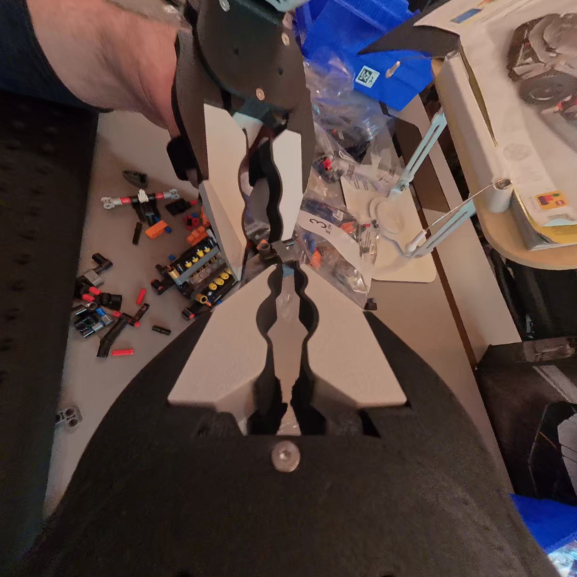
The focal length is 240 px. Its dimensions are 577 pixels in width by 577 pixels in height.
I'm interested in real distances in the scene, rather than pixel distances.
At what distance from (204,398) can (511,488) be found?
491 mm

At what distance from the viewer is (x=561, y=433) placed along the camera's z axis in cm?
29.5

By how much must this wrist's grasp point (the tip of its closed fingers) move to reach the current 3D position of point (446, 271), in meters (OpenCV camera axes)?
(0.287, -0.016, 0.289)

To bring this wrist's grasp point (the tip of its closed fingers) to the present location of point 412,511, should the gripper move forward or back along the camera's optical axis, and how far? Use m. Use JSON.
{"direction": "back", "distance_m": 0.110}

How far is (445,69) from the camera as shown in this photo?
28.7 cm

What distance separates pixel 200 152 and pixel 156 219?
0.497ft

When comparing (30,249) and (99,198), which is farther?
(99,198)

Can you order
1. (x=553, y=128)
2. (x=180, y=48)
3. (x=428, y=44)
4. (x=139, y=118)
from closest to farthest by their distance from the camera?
1. (x=180, y=48)
2. (x=553, y=128)
3. (x=139, y=118)
4. (x=428, y=44)

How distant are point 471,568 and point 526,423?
17.00 inches

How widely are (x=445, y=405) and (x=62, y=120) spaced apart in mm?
367

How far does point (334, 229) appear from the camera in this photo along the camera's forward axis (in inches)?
10.97

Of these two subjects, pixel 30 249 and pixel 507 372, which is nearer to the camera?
pixel 30 249

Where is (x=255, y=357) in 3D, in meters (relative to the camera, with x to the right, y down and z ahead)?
(-0.010, 0.021, 0.076)

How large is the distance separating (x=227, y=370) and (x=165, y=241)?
0.758 ft

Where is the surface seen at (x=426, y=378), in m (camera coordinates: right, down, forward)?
(0.040, 0.026, 0.070)

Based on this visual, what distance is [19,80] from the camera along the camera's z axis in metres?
0.21

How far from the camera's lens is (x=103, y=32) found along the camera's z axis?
6.94 inches

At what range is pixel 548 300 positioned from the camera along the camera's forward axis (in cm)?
94.7

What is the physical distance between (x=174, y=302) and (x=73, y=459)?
13.6 centimetres

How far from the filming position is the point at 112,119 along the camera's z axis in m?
0.28

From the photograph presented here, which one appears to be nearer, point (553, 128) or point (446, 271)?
point (553, 128)

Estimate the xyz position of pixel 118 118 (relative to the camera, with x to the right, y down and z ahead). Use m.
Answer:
(-0.200, -0.199, 0.284)

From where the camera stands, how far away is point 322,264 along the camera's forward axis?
312 millimetres

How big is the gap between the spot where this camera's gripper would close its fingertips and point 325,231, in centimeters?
12.7

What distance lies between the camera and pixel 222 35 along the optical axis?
132mm

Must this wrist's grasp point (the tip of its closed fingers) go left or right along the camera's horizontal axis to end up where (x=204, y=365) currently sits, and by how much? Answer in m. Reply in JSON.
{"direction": "left", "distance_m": 0.026}

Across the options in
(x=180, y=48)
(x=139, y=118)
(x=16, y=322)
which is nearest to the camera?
(x=180, y=48)
